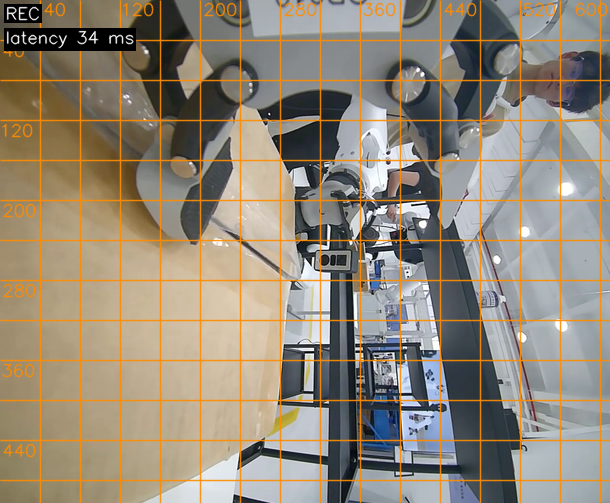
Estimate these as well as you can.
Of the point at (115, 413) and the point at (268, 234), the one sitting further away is the point at (268, 234).
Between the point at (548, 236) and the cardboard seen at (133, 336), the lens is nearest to the cardboard seen at (133, 336).
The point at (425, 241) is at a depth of 86 centimetres.
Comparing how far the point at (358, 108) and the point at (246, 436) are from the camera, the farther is the point at (358, 108).
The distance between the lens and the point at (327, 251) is 36 centimetres.
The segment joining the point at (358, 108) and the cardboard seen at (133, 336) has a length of 49 centimetres.
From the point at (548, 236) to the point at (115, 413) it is 583 centimetres.
